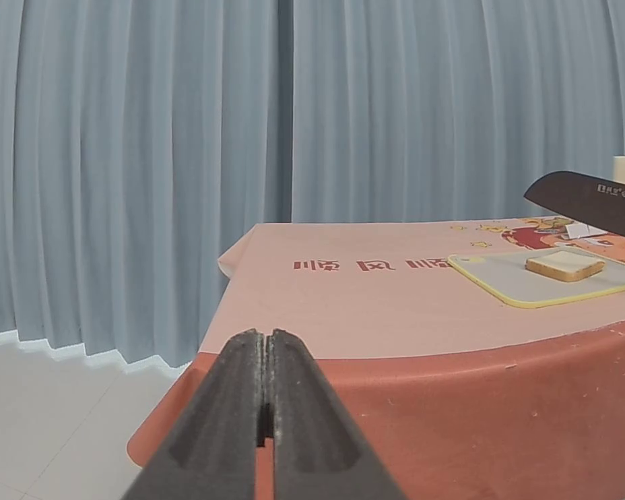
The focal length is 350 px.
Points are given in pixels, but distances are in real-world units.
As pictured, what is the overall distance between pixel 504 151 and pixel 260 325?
1.362 m

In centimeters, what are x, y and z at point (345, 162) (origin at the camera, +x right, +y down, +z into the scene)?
(12.7, -31.7, 126.0)

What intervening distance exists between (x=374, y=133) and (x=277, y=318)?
1092 mm

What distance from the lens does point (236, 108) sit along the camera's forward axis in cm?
116.8

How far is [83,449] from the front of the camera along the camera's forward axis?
961 millimetres

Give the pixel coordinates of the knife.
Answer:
[597, 198]

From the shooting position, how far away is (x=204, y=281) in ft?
4.425

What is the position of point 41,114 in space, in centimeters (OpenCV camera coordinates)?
(-113.7, -51.9, 111.5)

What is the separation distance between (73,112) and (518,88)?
1.864 m

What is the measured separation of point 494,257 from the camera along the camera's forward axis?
0.531 meters

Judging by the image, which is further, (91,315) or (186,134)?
(91,315)

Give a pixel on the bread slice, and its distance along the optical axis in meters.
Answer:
[565, 264], 0.447 meters

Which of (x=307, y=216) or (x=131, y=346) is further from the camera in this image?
(x=131, y=346)

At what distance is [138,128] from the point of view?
1.193 metres

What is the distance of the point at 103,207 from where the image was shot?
1261 mm

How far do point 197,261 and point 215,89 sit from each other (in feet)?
2.181

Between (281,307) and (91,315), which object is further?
(91,315)

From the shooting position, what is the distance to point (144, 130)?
1.205 meters

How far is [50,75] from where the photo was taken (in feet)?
3.525
